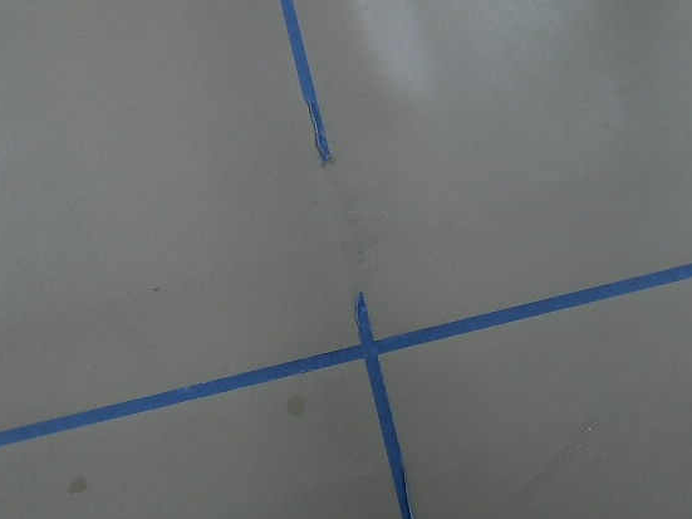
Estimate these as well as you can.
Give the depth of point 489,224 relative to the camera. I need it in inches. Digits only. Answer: 17.2
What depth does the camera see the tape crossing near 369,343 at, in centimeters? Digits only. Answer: 42.3
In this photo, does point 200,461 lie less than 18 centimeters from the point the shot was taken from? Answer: nope
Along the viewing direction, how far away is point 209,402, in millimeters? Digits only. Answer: 423
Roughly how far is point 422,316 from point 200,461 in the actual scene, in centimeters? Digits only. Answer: 18.8
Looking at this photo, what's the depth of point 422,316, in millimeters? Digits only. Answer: 425
